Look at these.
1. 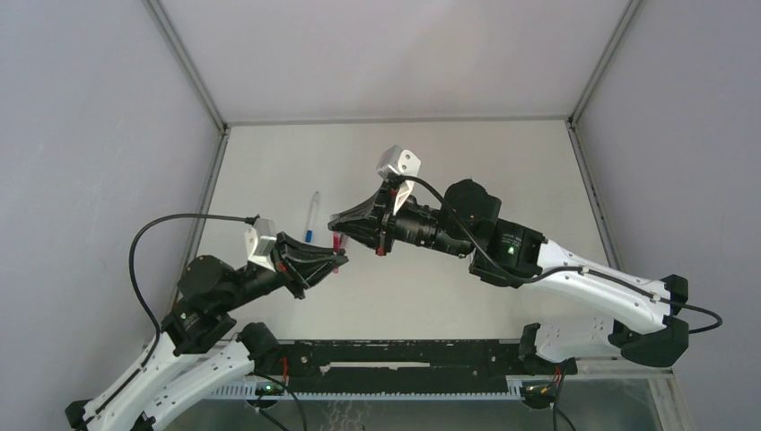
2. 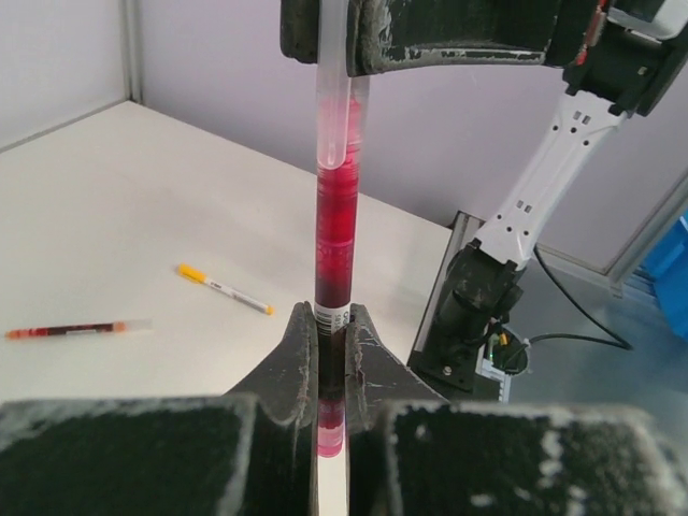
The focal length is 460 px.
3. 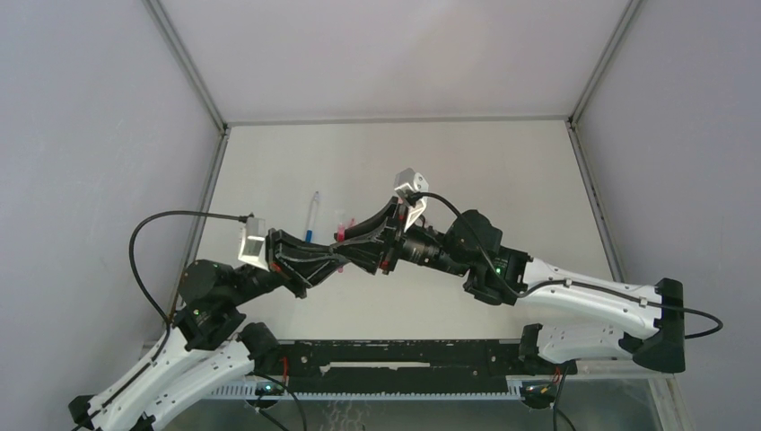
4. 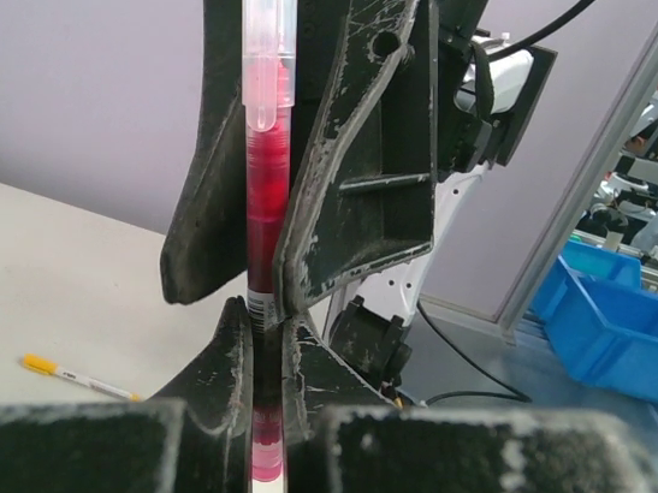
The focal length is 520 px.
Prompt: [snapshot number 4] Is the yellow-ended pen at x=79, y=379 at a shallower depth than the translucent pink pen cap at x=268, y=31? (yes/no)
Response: no

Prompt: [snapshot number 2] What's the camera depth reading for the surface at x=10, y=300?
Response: roughly 52.2 cm

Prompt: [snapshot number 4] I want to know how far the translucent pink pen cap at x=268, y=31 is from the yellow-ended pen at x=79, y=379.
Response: roughly 56.0 cm

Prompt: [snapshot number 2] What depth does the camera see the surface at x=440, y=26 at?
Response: roughly 10.1 cm

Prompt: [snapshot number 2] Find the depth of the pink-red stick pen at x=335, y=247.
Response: roughly 11.5 cm

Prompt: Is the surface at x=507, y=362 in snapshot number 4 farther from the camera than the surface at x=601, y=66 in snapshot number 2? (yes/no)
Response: yes

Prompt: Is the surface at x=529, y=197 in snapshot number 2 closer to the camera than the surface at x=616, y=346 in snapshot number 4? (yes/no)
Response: yes

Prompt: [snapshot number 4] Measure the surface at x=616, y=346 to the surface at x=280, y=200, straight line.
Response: roughly 79.9 cm

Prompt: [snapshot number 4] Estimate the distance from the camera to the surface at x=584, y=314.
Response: roughly 82.8 cm

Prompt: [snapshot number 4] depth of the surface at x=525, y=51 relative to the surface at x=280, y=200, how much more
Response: roughly 36.8 cm

